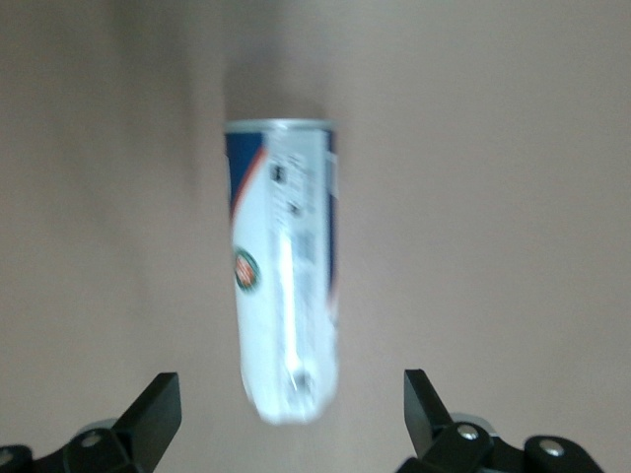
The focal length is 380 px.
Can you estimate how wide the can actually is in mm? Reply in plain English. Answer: Around 67 mm, I'd say.
